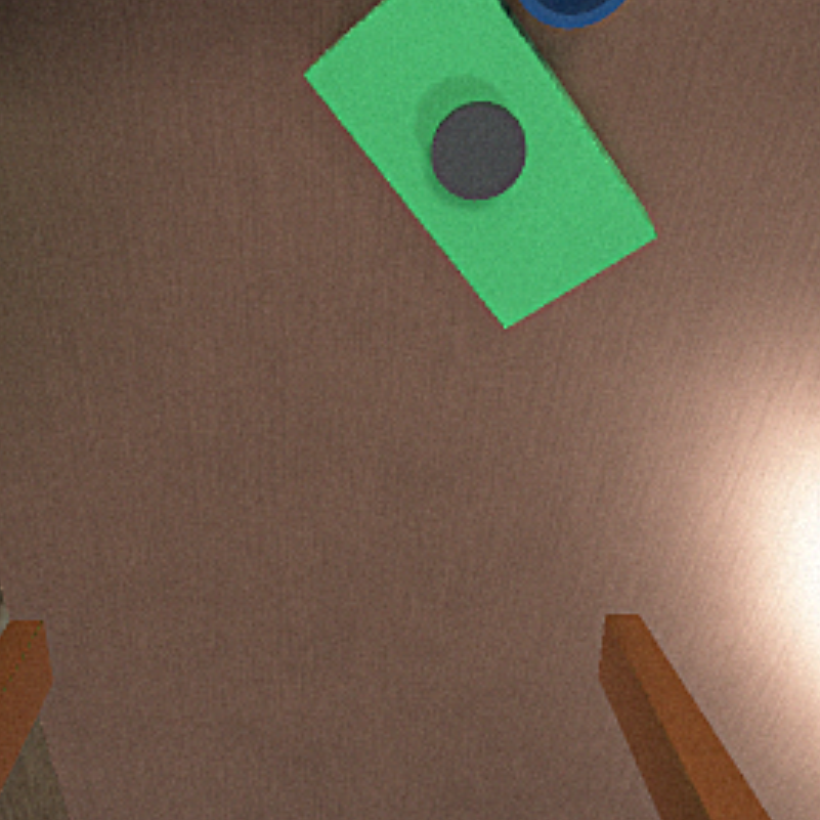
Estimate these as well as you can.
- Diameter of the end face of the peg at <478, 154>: 30 mm
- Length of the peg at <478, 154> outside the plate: 6 mm
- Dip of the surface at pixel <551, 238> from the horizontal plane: 0 degrees
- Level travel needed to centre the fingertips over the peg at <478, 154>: 43 mm
